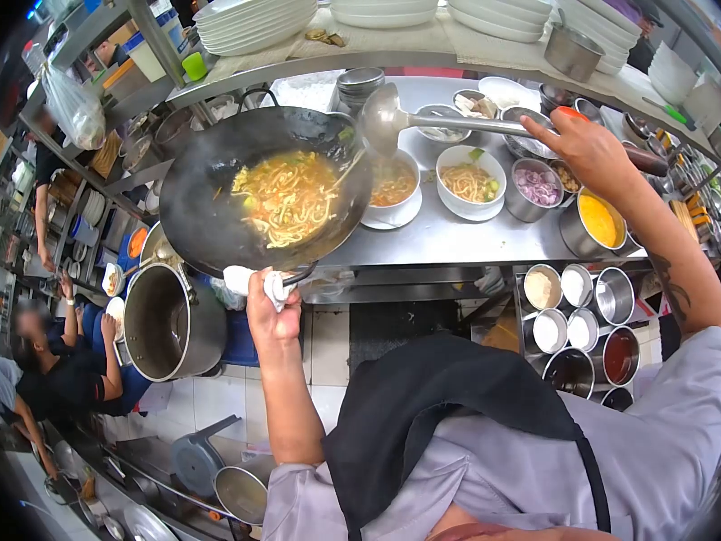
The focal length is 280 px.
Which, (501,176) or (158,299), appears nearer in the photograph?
(501,176)

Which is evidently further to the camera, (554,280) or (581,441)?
(554,280)

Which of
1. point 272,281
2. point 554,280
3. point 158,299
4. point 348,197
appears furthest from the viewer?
point 158,299

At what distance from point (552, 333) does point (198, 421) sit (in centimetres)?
189.7

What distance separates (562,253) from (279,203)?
77.0 cm

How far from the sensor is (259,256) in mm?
513

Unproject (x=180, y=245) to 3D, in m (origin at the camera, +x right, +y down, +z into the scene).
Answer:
(-0.314, -0.041, 0.411)

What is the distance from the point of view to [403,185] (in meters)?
0.66

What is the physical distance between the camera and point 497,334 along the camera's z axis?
3.100 ft

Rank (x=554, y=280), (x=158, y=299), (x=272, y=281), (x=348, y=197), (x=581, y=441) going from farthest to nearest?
(x=158, y=299) > (x=554, y=280) > (x=348, y=197) > (x=272, y=281) > (x=581, y=441)

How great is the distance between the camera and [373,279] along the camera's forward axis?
104.5 cm

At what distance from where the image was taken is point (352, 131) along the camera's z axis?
551 mm

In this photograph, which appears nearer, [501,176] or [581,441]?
[581,441]

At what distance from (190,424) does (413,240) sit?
176.0 cm

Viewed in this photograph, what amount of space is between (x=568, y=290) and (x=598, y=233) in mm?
185

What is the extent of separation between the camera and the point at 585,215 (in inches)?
22.94

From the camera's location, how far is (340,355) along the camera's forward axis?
4.625 ft

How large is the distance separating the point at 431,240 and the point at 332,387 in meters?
0.99

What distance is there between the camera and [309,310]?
1.46 meters

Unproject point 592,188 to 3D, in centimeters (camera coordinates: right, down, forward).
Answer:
(28.3, -10.0, 24.3)

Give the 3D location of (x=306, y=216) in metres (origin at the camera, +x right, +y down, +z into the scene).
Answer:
(-0.110, -0.109, 0.553)

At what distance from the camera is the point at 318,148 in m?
0.62

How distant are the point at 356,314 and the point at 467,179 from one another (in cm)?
96.0
